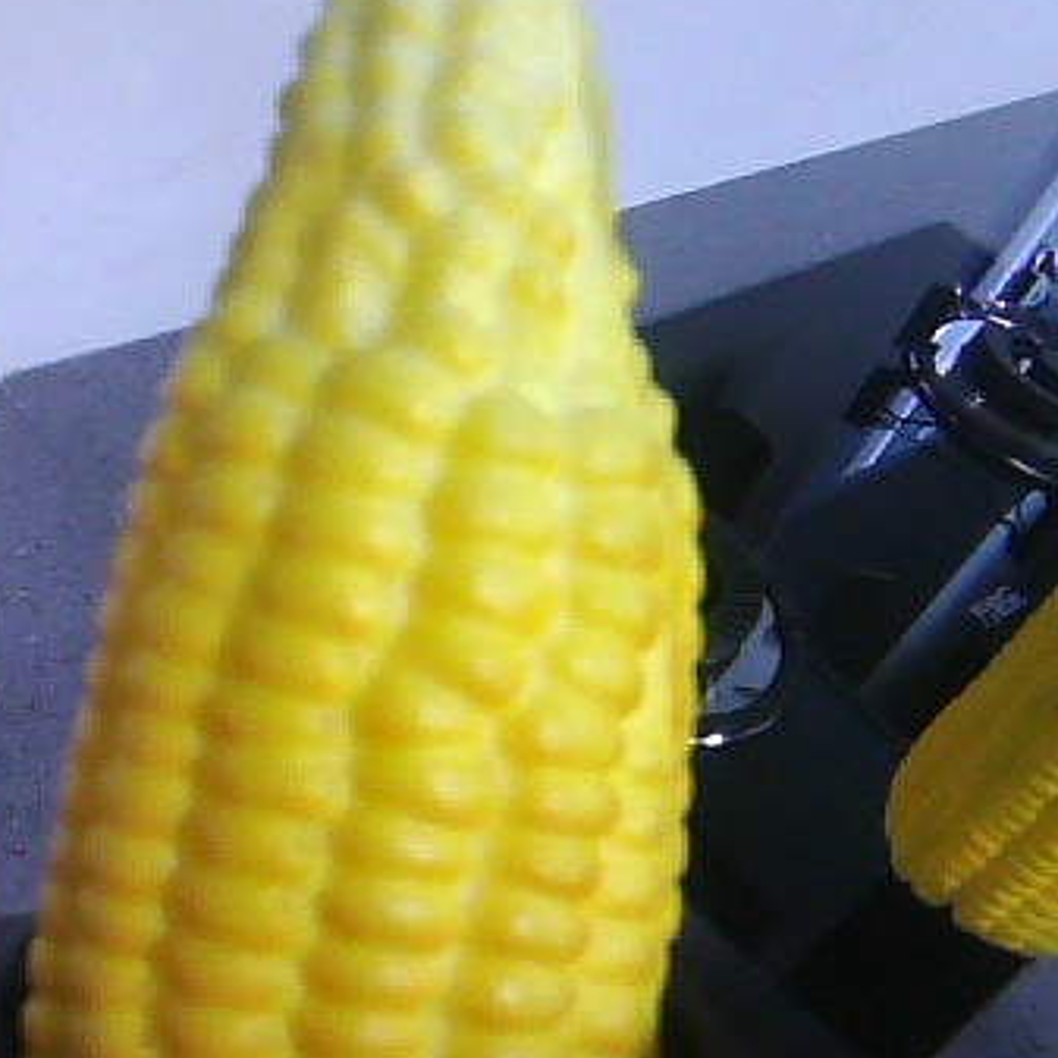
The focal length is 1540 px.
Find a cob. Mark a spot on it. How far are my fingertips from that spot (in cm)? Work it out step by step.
Where the fingertips would meet: pixel (326, 994), depth ≈ 12.0 cm
Cob: pixel (362, 896), depth ≈ 8.7 cm
Forward = object depth - fingertip depth = 8.7 - 12.0 = -3.3 cm
Right of the fingertips ≈ 0.2 cm
Down from the fingertips ≈ -1.4 cm
Straight-line distance = √(forward² + right² + down²) = √((-3.3)² + 0.2² + (-1.4)²) = 3.6 cm
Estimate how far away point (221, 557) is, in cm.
9.0
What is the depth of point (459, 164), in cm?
9.1
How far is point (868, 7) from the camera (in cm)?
106.7
